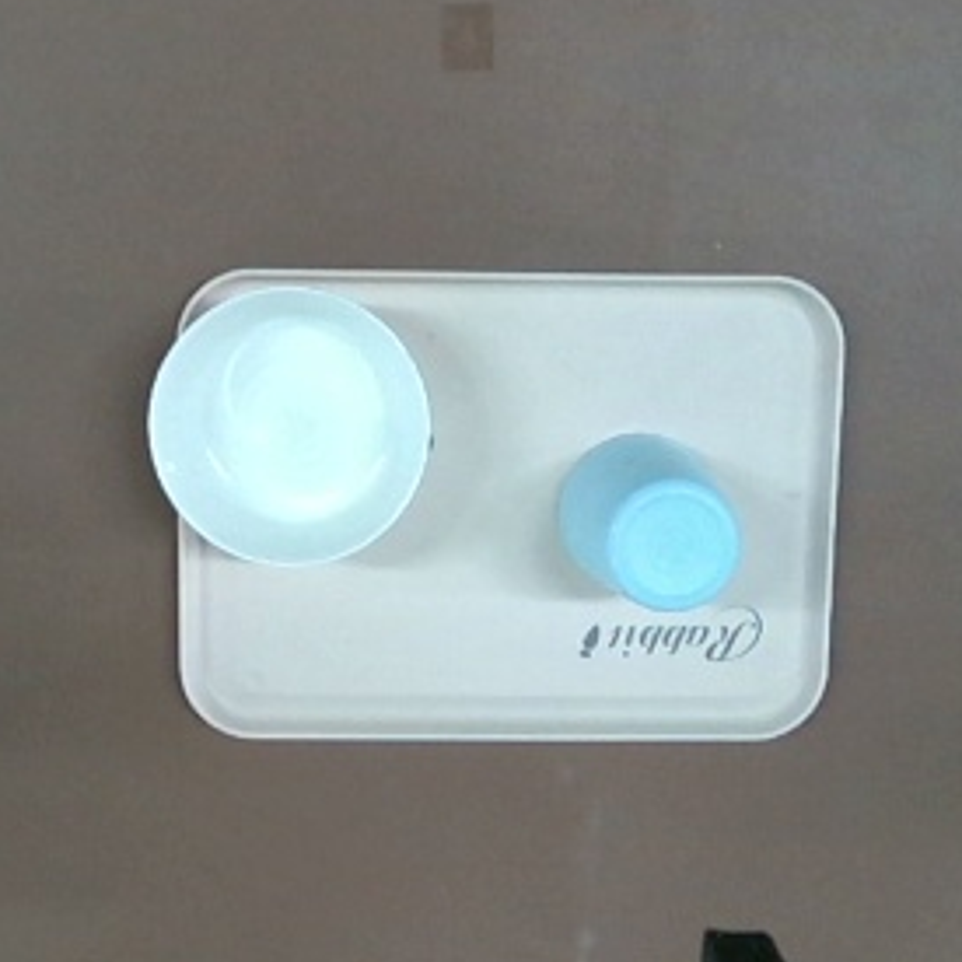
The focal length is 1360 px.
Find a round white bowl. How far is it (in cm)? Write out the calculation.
Location: (292, 425)
Edges: (148, 426), (432, 426)
Span in pixels = 432 - 148 = 284 px
Real span ≈ 12.2 cm
Depth = focal length · real span / span in pixels = 1360 · 12.2 / 284 = 58.4 cm
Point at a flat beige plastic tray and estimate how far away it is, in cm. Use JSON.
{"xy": [802, 662], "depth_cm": 65.0}
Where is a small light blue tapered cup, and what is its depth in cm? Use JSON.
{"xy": [652, 522], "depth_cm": 55.1}
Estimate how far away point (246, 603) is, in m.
0.64
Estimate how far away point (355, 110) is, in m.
0.61
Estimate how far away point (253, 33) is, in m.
0.61
